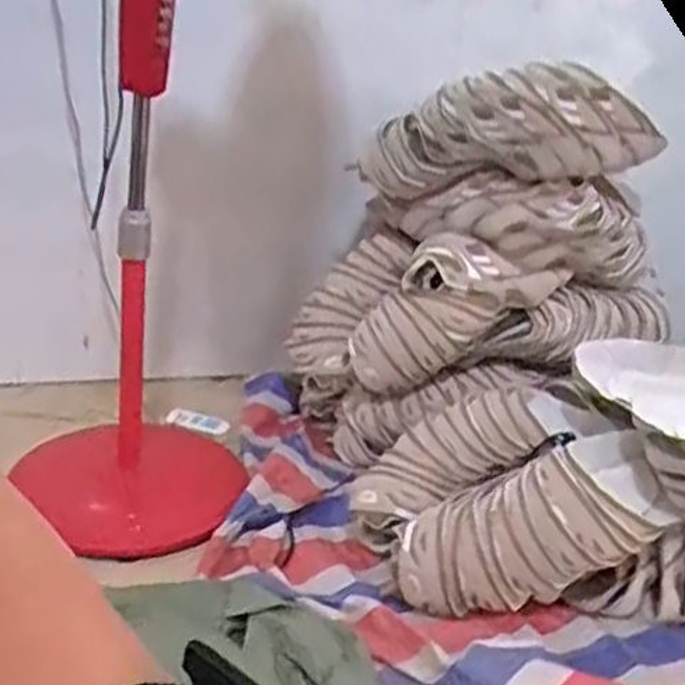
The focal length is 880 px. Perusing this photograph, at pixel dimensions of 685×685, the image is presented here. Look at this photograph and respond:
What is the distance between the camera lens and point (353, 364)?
1.596 metres

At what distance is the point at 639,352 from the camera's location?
1474mm

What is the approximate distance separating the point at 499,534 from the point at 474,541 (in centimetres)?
3.6

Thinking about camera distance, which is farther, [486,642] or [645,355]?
[645,355]

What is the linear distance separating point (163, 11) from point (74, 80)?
18.59 inches

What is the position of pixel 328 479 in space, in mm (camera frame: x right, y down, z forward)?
(-26, 259, 1641)

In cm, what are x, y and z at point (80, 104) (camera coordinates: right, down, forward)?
(-43.4, -39.4, 145.9)

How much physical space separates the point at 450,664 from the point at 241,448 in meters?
0.819

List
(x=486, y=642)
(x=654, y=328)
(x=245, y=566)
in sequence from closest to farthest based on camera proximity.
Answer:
(x=486, y=642), (x=245, y=566), (x=654, y=328)

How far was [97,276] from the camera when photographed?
198.9 centimetres

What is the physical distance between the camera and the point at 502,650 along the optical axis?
116.5cm

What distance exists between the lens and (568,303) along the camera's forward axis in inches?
65.56

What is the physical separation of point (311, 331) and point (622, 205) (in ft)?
2.119

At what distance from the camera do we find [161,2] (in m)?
1.125

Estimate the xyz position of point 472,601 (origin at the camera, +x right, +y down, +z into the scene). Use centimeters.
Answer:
(18.9, 37.7, 126.4)

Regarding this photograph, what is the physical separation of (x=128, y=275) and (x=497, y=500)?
27.21 inches

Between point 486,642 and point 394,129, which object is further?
point 394,129

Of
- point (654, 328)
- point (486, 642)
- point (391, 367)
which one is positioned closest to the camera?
point (486, 642)

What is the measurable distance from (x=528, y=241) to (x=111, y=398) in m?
1.010

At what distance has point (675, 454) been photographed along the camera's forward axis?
1270mm

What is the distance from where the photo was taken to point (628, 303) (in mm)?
1730

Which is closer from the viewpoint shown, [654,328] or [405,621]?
[405,621]

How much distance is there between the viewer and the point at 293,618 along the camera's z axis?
118.7cm
